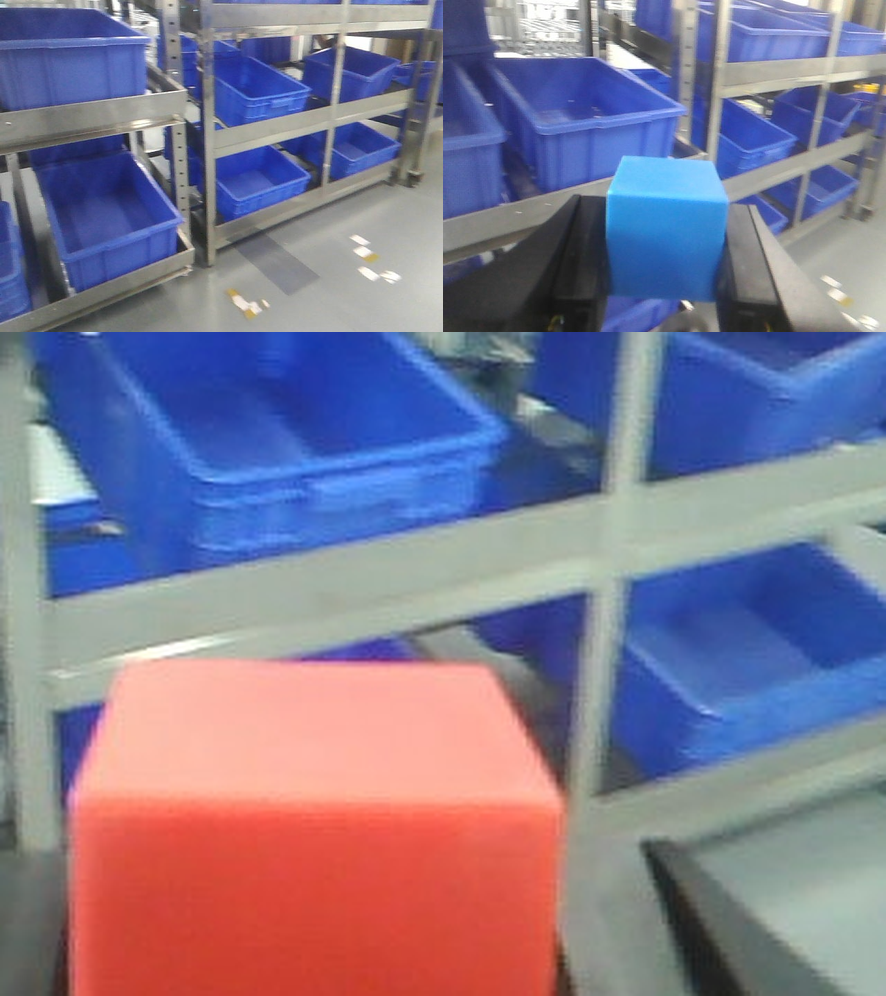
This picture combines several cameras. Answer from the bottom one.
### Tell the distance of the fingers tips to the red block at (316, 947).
approximately 1.6 cm

